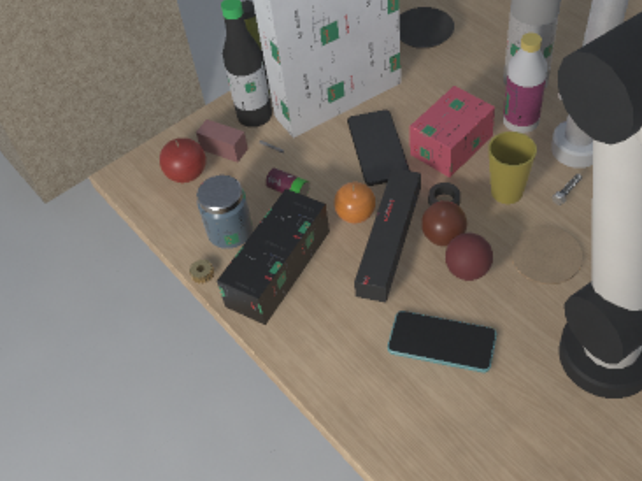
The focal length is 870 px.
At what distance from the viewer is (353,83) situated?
4.706 feet

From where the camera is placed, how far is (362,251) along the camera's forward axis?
4.251 feet

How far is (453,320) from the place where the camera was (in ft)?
3.946

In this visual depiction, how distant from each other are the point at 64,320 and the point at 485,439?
1591 millimetres

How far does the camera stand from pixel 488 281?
1244 mm

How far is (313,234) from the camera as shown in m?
1.267

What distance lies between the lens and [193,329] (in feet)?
7.727

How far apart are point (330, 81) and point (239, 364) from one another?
1.072m

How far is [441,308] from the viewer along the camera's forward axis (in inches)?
48.22

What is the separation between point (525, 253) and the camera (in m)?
1.262

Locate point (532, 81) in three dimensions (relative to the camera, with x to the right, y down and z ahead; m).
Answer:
(0.322, -0.242, 1.317)

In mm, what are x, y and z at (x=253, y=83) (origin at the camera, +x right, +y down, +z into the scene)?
(-107, -249, 1394)

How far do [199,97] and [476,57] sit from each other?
1.454m

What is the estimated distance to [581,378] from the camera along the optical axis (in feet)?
3.640

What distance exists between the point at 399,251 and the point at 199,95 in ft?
5.552

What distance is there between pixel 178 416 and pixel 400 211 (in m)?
1.143

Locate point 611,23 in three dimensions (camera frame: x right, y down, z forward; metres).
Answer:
(0.388, -0.290, 1.149)

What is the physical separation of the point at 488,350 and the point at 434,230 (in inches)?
7.46
